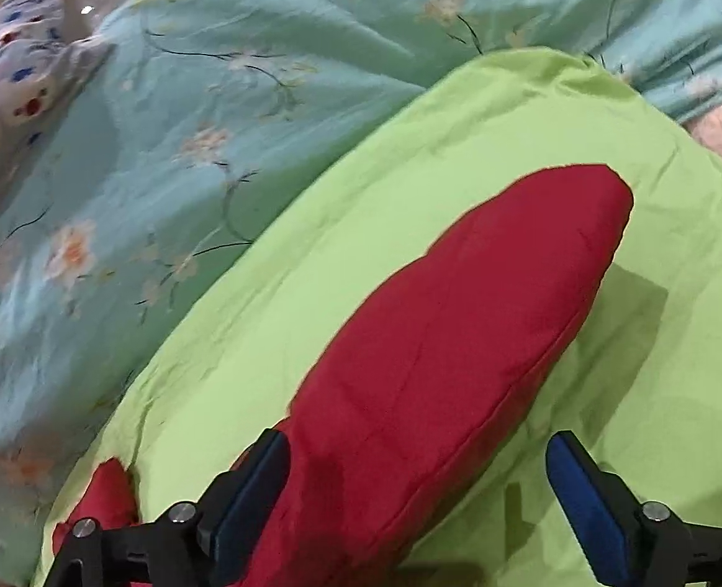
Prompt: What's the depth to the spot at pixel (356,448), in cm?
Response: 10.6 centimeters

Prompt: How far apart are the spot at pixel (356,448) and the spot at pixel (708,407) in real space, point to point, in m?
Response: 0.140 meters

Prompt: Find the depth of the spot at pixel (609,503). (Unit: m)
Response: 0.063 meters

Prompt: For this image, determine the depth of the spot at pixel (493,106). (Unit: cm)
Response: 28.6 centimeters

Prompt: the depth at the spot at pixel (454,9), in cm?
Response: 27.1 centimeters

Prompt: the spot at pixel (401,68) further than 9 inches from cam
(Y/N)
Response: Y

